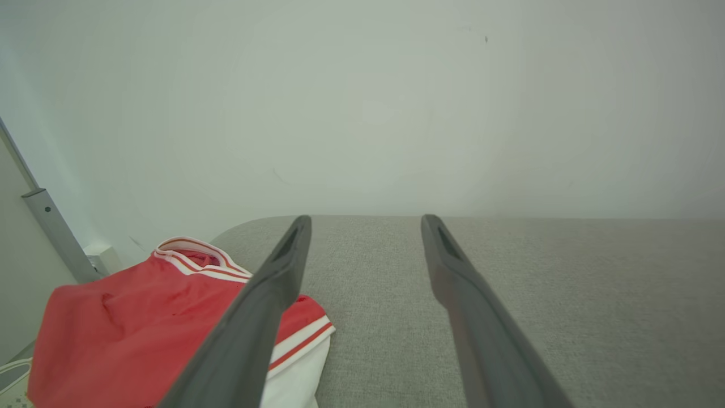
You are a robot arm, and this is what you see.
Find a pale wall and give the pixel. -> [363, 102]
Does the spot at [75, 199] appear deeper in the image than the spot at [175, 81]? Write 1 for yes and 0 for no. -> 1
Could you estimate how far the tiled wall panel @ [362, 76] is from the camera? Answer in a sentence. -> The camera can't see the tiled wall panel from here.
In this picture, how far from the camera is the spot at [200, 372]? Answer in a sentence. -> It's about 53 mm away.
